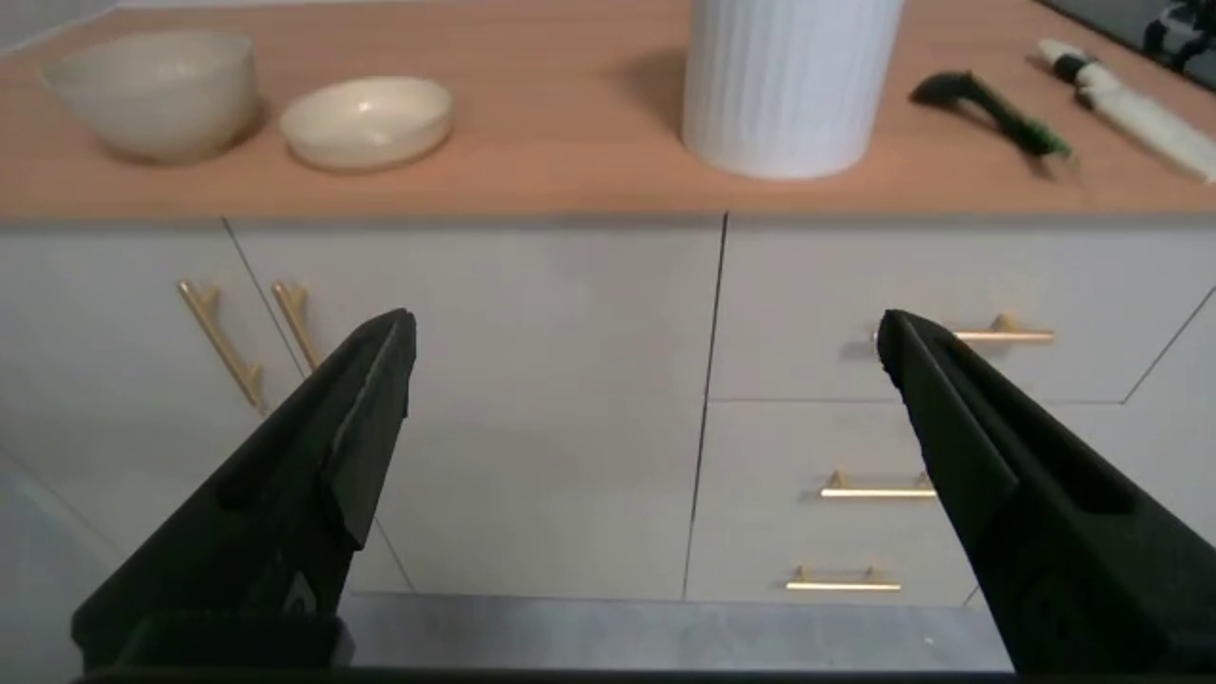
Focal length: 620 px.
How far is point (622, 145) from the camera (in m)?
0.473
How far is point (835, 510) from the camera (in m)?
0.717
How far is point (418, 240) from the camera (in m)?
0.472
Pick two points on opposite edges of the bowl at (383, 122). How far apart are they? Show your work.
True size ≈ 12.5 cm
Edge pixels: (284, 132), (451, 116)
Apparent size = √((451 − 284)² + (132 − 116)²) = 168 px
